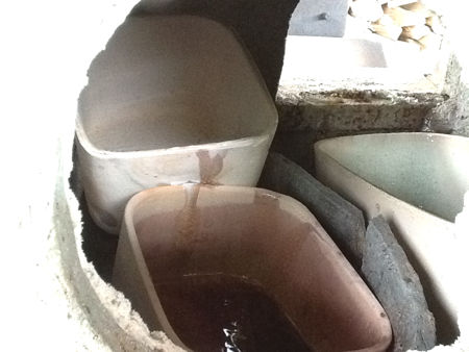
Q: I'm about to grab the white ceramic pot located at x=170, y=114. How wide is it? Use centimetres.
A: 36.7 centimetres.
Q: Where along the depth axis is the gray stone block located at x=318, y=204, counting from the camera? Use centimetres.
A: 178.8 centimetres.
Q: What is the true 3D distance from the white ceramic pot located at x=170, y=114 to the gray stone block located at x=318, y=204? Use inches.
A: 13.9 inches.
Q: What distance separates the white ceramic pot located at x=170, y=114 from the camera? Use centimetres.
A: 196.4 centimetres.
